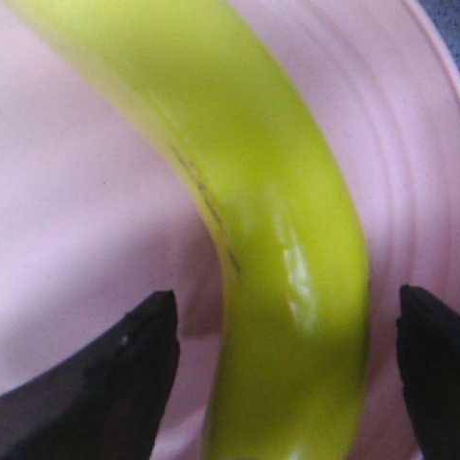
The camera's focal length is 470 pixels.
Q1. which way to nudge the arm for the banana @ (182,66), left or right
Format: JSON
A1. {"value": "left"}

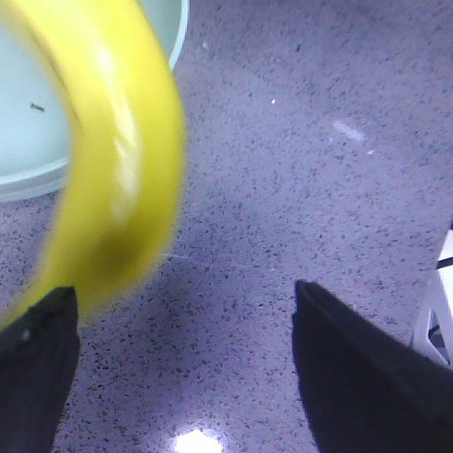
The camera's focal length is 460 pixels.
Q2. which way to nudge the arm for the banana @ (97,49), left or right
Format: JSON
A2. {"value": "left"}

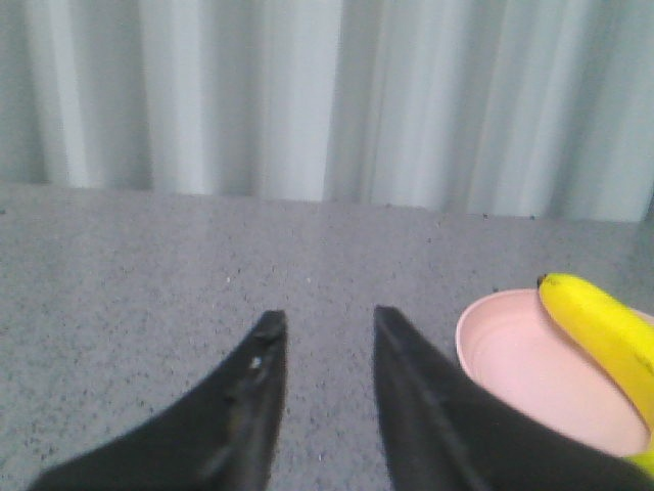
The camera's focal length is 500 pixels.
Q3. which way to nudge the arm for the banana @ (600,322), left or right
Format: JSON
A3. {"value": "right"}

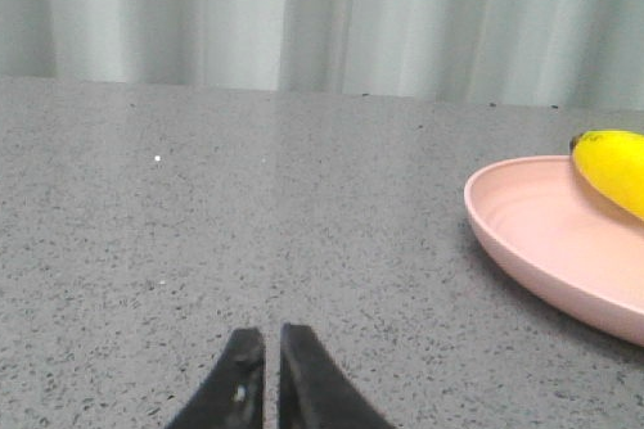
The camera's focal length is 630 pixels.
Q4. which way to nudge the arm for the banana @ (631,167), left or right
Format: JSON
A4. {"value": "right"}

